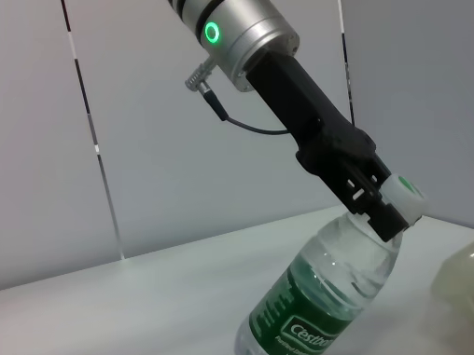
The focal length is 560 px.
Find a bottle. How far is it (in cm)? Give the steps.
Pixel: (342, 267)
Edges: (284, 273), (346, 327)
Apparent size = sqrt((346 - 284)^2 + (327 - 273)^2) = 82 px
Real size ≈ 5.6 cm
Depth = focal length * real size / apparent size = 560 * 5.6 / 82 = 38.2 cm
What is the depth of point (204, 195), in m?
0.880
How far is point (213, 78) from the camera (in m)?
0.847
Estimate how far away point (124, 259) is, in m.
0.856
